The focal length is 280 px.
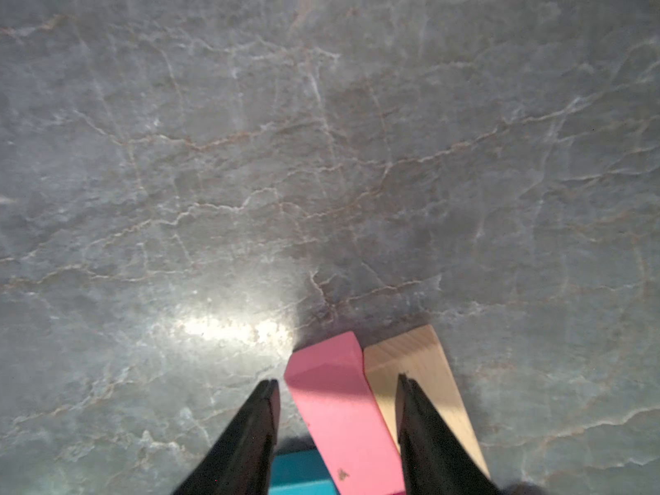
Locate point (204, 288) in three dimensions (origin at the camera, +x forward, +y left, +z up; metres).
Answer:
(0.115, 0.051, -0.015)

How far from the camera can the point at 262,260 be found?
11.0 centimetres

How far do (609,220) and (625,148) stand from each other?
0.075 ft

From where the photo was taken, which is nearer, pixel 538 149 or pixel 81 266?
pixel 538 149

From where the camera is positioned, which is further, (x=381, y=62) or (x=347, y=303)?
(x=347, y=303)

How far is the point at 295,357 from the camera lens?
0.364 feet

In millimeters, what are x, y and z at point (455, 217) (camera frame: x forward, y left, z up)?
(101, -46, 10)

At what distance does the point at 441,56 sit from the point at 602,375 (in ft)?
0.42

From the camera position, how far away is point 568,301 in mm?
104

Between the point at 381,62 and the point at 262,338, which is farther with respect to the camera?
the point at 262,338

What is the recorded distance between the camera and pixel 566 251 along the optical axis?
10.0cm

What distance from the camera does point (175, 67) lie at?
9.7 cm

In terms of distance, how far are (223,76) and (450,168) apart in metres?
0.09

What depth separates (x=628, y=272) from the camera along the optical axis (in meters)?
0.10

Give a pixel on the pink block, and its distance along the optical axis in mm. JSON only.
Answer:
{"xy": [335, 411], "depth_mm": 100}

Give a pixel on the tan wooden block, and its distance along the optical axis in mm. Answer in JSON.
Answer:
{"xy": [413, 356], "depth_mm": 100}

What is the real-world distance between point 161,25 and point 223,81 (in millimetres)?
27

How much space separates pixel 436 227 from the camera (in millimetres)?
102

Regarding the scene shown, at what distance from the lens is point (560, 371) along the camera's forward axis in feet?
0.36
